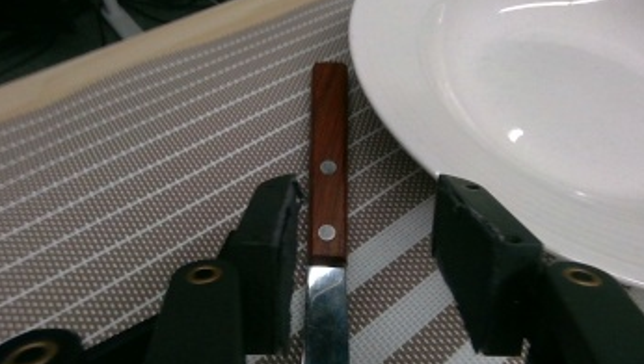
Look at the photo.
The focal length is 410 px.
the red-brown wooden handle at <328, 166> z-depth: 15 centimetres
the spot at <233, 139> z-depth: 17 centimetres
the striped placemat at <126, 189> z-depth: 16 centimetres
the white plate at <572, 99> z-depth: 18 centimetres
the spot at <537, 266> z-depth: 7 centimetres
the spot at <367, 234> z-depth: 15 centimetres
